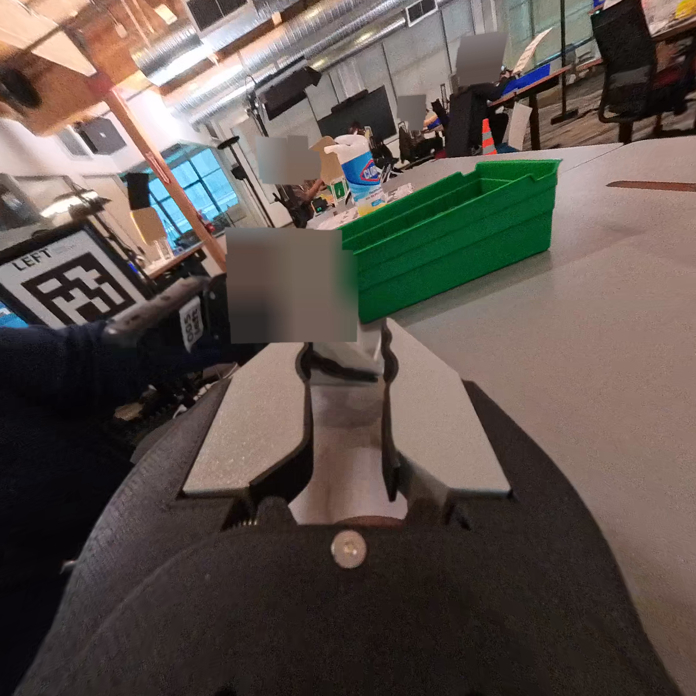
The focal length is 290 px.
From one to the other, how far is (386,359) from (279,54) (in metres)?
6.698

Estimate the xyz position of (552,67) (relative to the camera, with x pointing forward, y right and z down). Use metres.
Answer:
(4.640, 3.252, -4.456)

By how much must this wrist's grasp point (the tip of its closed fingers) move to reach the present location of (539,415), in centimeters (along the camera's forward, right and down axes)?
(5.7, 13.8, 6.3)

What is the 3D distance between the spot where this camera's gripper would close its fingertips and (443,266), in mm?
272

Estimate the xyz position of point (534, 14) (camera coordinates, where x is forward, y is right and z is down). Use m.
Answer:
(4.932, 3.144, -5.636)

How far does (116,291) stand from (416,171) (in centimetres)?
141.1

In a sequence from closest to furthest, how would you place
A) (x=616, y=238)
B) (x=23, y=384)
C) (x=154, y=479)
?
(x=154, y=479), (x=23, y=384), (x=616, y=238)

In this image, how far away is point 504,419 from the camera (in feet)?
0.262

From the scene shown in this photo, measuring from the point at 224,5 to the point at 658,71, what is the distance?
390.9 centimetres

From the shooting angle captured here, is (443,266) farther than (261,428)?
Yes

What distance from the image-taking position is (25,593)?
0.216 metres

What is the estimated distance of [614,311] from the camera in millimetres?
257

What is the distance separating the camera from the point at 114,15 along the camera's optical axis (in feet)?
10.437

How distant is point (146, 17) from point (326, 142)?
3829 millimetres

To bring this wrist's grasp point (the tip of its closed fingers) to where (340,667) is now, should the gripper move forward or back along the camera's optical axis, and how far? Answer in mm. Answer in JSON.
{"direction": "back", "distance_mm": 115}

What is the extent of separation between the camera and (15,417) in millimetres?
281

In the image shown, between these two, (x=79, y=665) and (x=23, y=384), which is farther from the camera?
(x=23, y=384)

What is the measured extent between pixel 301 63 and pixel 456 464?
181.6 centimetres

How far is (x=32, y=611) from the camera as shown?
214 millimetres

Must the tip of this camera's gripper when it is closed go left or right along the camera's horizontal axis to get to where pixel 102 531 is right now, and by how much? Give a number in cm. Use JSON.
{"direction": "left", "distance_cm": 4.6}

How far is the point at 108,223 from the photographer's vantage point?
4.035m

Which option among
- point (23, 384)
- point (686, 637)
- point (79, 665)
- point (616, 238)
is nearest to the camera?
point (79, 665)

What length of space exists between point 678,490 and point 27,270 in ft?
3.425

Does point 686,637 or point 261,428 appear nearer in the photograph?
point 261,428

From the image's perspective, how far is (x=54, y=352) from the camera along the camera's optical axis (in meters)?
0.342

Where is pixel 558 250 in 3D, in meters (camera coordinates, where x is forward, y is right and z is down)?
(0.371, 0.267, -0.124)

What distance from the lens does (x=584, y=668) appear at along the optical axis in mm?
38
